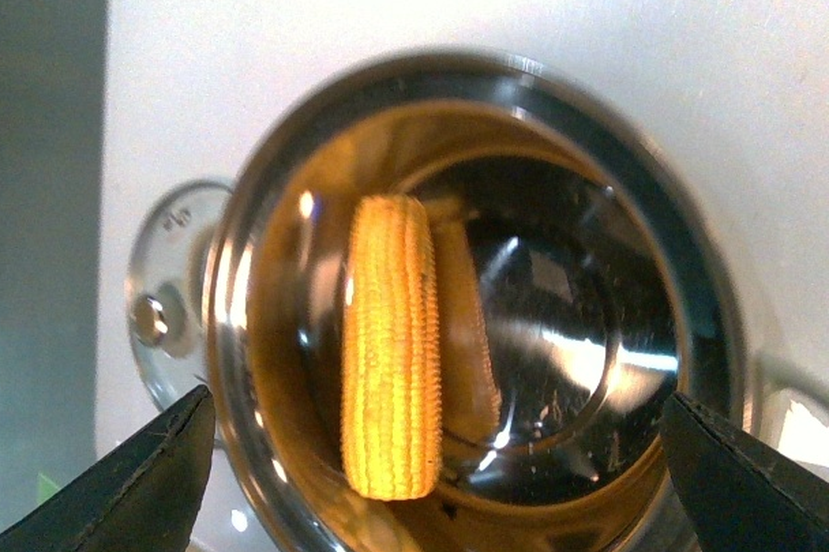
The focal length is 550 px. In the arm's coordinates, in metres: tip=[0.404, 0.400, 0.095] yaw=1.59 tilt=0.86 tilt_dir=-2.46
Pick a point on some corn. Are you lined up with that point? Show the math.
Corn: pixel (390, 402)
Going straight down, the gripper lands at: (646, 375)
Offset right in the picture ≈ -0.105 m
Offset up in the picture ≈ -0.015 m
Picture right, in the arm's axes = (cos(yaw), sin(yaw)) = (cos(1.59), sin(1.59)) = (-0.019, 1.000)
Picture up, in the arm's axes = (-sin(yaw), cos(yaw)) = (-1.000, -0.019)
Move = offset right × picture right + offset up × picture up = -0.105 × (-0.019, 1.000) + (-0.015) × (-1.000, -0.019) = (0.017, -0.105) m
Goal = tip + move = (0.404, 0.400) + (0.017, -0.105) = (0.421, 0.295) m
Distance to move = √(0.017² + (-0.105)²) = 0.106 m
Lined up (within 0.02 m)? 0.106 ≥ 0.02, so no
